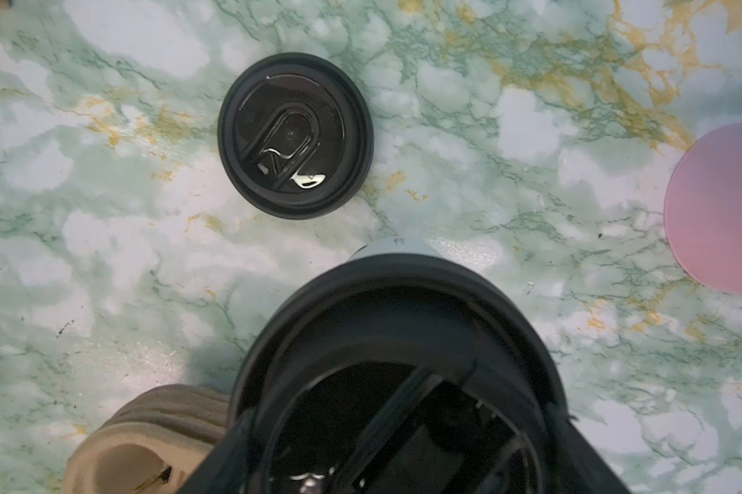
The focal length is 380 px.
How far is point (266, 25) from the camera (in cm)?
23.0
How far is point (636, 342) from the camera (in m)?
0.264
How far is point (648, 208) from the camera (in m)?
0.258
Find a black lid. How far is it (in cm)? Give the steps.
Position in the image: (294, 129)
Opposite edges: (225, 168), (365, 104)
Size in pixels = √((365 - 225)² + (168 - 104)²) = 154 px
Actual size ≈ 8.3 cm
Distance = focal length × actual size / size in pixels = 380 × 8.3 / 154 = 20.5 cm
